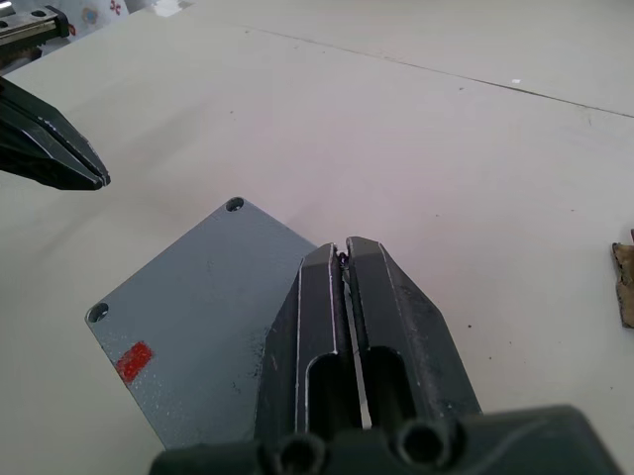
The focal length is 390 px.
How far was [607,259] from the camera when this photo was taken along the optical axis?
0.161 metres

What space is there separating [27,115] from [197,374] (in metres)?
0.134

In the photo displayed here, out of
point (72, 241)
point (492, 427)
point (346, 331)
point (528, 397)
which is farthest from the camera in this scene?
point (72, 241)

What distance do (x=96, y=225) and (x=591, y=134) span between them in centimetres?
28.1

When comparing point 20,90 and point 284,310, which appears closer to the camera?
point 284,310

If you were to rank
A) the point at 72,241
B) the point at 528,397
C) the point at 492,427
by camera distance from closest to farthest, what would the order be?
the point at 492,427 < the point at 528,397 < the point at 72,241

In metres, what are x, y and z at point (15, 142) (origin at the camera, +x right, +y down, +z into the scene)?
(-0.119, -0.036, 0.149)

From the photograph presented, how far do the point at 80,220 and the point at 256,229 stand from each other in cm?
14.6

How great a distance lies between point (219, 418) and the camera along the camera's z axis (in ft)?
0.292

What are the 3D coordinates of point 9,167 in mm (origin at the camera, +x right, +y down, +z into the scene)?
(-127, -28, 157)

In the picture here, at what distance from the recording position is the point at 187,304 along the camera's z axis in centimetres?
11.2

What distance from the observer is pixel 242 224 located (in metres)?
0.132

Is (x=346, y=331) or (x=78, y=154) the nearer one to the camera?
(x=346, y=331)

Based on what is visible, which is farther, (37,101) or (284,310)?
(37,101)

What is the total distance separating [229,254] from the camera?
0.399 ft

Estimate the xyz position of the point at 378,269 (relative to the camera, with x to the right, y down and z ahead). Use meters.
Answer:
(0.013, 0.007, 0.085)

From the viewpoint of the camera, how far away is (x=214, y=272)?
11.7 centimetres

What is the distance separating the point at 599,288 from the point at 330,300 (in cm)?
12.9

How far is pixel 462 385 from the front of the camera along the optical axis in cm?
6.1

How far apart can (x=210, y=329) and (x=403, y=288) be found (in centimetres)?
5.7

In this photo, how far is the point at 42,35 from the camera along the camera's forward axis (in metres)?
0.143

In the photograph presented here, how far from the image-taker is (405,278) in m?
0.079

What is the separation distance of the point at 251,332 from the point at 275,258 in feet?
0.081
